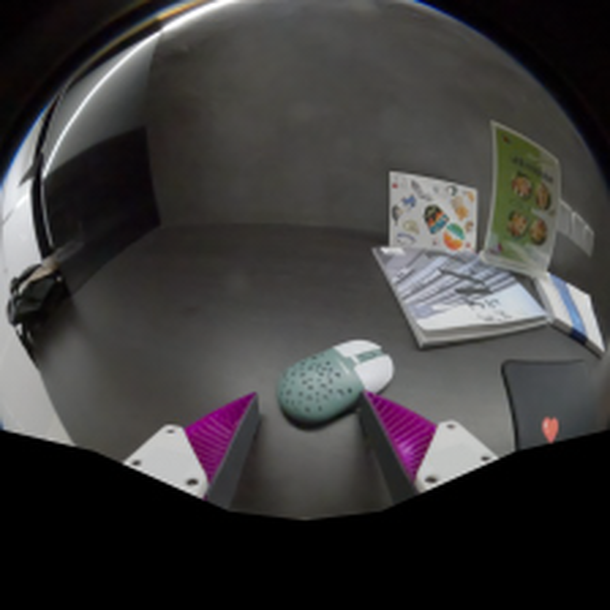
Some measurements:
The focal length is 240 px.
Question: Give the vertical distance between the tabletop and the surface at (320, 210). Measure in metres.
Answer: 0.043 m

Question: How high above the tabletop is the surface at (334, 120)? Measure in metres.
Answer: 0.256 m

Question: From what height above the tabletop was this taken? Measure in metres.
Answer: 0.189 m

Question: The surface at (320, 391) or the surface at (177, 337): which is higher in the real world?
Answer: the surface at (320, 391)

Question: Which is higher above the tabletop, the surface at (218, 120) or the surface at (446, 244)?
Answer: the surface at (218, 120)

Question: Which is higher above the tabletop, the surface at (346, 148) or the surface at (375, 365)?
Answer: the surface at (346, 148)

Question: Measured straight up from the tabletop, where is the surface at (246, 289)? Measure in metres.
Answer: 0.000 m

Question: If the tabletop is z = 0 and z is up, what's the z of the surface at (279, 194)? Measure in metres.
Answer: 0.079 m

